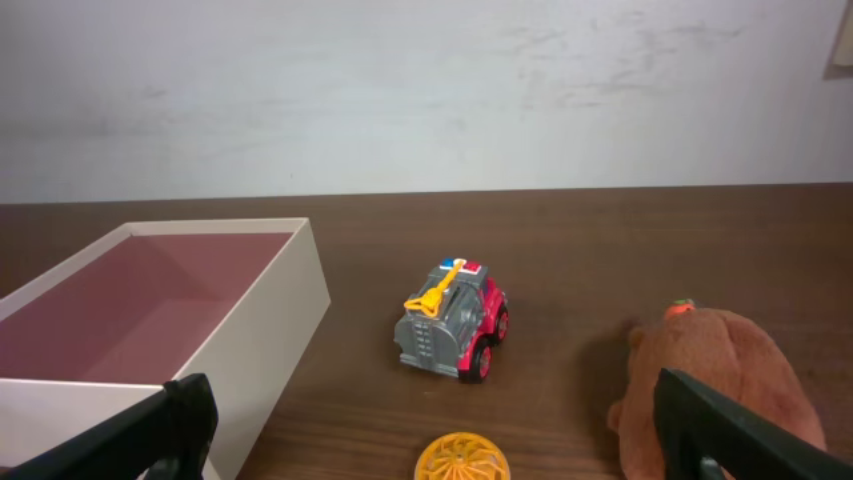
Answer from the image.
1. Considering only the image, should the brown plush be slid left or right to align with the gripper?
Left.
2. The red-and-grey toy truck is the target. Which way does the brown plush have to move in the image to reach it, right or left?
Left.
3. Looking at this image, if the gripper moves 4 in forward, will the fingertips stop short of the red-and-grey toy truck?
Yes.
